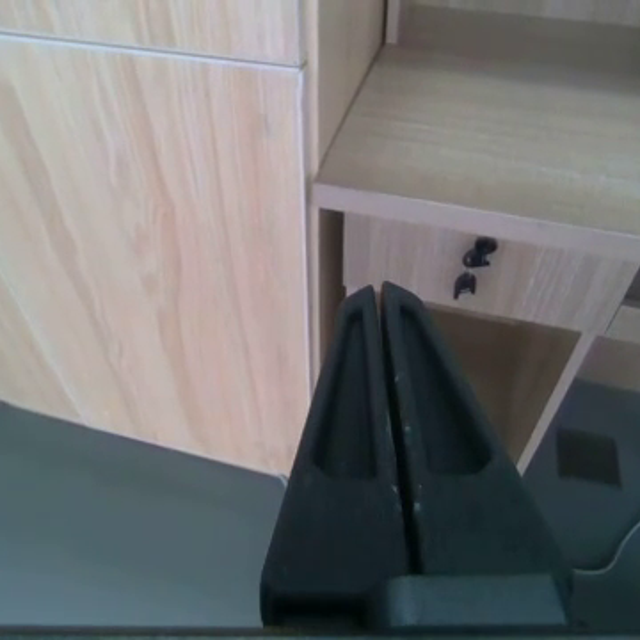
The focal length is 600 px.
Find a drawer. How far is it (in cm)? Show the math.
Pixel: (555, 287)
Edges: (345, 252), (621, 298)
Apparent size = sqrt((621 - 345)^2 + (298 - 252)^2) = 280 px
Physical size ≈ 26.4 cm
Distance = focal length * physical size / apparent size = 600 * 26.4 / 280 = 56.6 cm
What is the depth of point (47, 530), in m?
0.970
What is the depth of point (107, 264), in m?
0.688
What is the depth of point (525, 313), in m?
0.604
